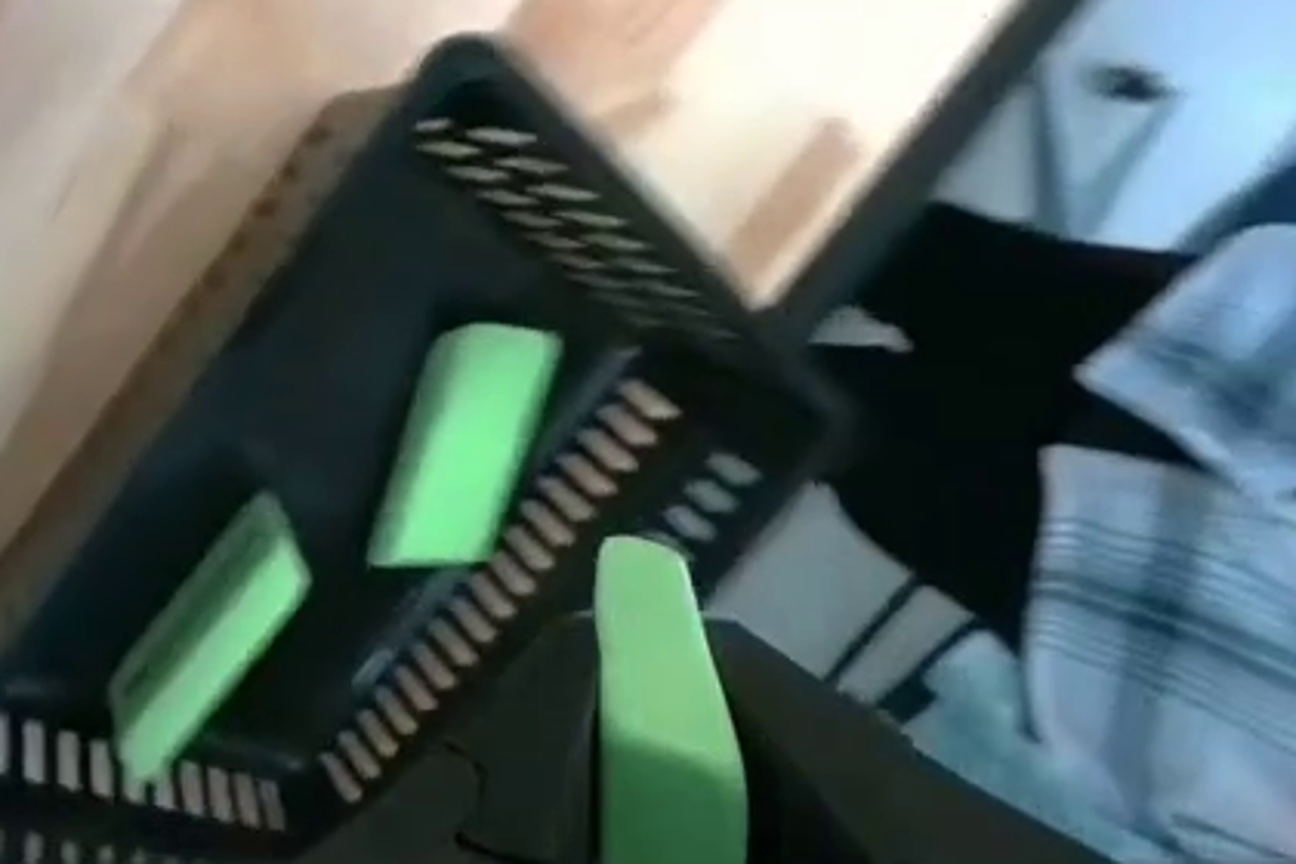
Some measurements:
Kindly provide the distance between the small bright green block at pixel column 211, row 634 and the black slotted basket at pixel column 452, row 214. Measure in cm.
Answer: 8.9cm
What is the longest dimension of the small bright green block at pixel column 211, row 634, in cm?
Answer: 5.3cm
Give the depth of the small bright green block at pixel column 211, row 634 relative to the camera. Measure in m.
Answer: 0.183m
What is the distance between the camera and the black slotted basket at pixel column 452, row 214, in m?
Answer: 0.184m
